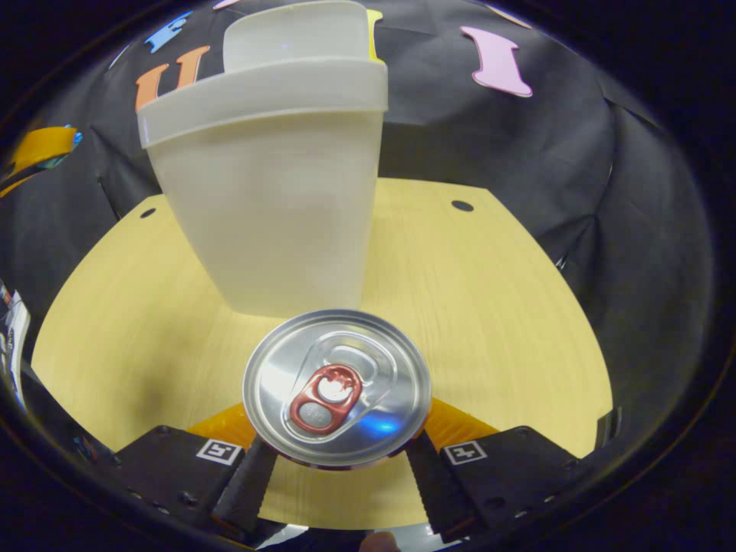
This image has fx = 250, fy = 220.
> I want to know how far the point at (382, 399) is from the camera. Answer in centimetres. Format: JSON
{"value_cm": 8.6}
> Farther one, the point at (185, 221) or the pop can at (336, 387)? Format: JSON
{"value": "point at (185, 221)"}
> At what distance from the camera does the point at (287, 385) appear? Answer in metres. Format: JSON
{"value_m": 0.087}
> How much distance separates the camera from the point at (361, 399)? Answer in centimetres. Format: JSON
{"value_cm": 8.5}
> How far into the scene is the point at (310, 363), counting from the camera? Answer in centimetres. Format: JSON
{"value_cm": 9.4}
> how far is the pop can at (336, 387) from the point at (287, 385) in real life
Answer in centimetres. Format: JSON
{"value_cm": 2.1}
